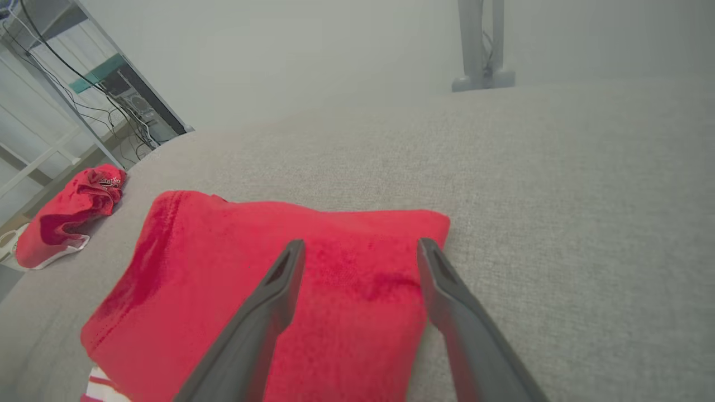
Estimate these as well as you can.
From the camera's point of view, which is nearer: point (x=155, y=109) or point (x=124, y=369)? It's point (x=124, y=369).
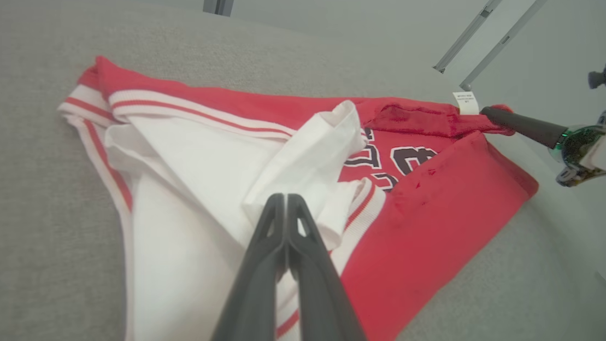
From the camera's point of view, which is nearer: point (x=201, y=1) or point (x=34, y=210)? It's point (x=34, y=210).
